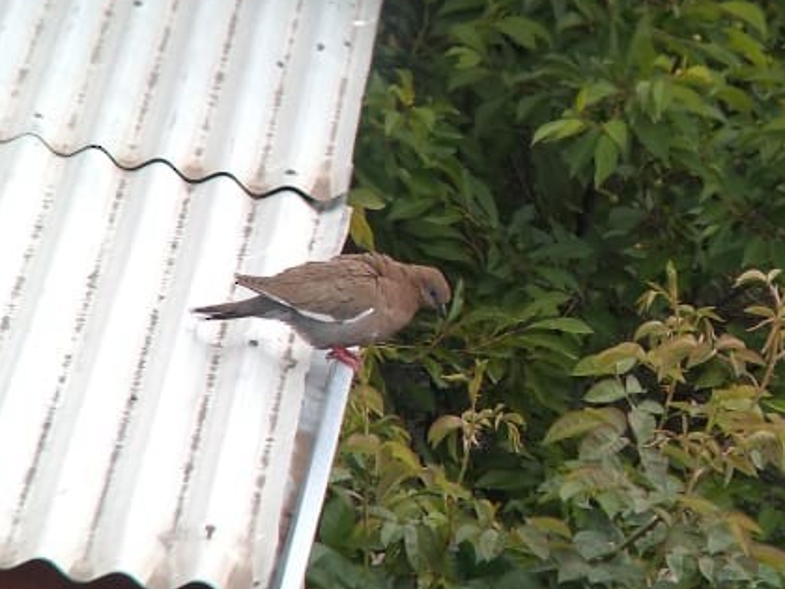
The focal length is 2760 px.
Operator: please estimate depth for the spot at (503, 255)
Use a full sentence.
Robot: Seen from the camera, the spot at (503, 255) lies at a depth of 3.78 metres.
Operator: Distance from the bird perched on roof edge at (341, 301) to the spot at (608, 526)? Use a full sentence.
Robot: Measured point to point, the spot at (608, 526) and the bird perched on roof edge at (341, 301) are 0.60 metres apart.
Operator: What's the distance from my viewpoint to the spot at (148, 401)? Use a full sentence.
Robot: The z-distance from the camera to the spot at (148, 401) is 2.89 metres.
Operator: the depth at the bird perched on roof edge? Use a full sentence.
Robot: Along the camera's viewing axis, the bird perched on roof edge is 3.00 metres out.
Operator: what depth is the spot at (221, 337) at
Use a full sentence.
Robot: The camera sees the spot at (221, 337) at a depth of 2.99 metres.
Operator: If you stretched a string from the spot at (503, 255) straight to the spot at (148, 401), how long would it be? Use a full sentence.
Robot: Taking depth into account, the spot at (503, 255) and the spot at (148, 401) are 0.99 metres apart.
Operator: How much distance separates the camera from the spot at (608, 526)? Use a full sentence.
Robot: The picture puts the spot at (608, 526) at a depth of 3.43 metres.
